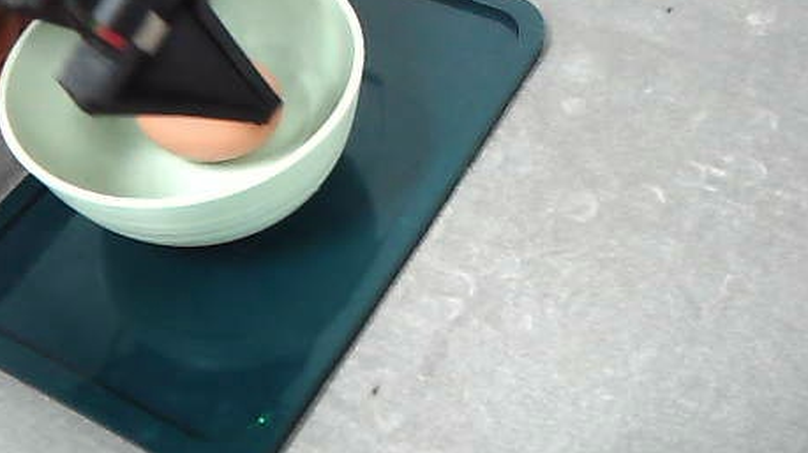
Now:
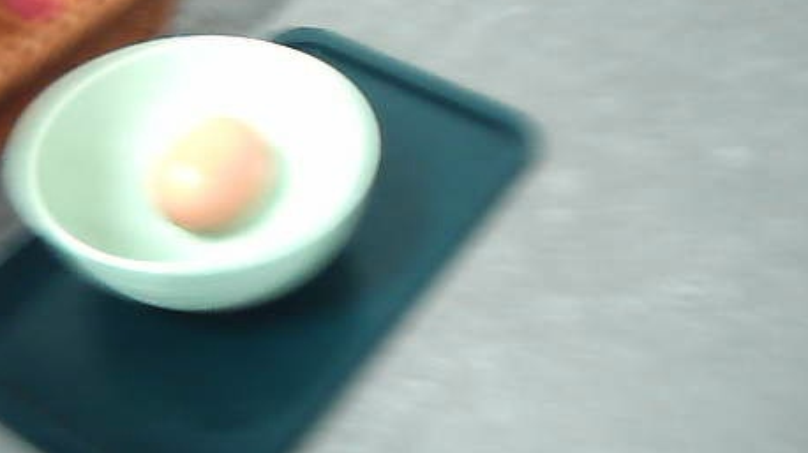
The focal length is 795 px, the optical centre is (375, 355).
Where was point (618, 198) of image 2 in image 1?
[634, 81]
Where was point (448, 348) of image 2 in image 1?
[466, 260]
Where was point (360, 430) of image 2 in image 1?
[383, 354]
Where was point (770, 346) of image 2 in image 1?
[804, 225]
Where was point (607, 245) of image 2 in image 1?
[626, 134]
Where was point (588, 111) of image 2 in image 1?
out of view
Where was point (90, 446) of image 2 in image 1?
[114, 395]
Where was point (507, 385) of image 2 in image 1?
[529, 293]
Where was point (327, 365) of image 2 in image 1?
[343, 291]
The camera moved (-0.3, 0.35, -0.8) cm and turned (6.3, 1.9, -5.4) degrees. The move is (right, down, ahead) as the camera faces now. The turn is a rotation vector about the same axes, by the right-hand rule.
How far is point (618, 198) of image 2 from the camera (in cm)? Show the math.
Match in image 1: (634, 81)
Lens distortion: small
Corrected for the turn = (634, 81) rotated by (-6.3, -1.9, 5.4) degrees = (618, 201)
Disparity in y = 201 - 198 = 3 px, too small to triangulate
Depth by eye ~ 39.0 cm
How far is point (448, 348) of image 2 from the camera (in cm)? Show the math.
Match in image 1: (466, 260)
Lens distortion: small
Corrected for the turn = (466, 260) rotated by (-6.3, -1.9, 5.4) degrees = (443, 356)
Disparity in y = 356 - 348 = 8 px, too small to triangulate
Depth by eye ~ 33.7 cm
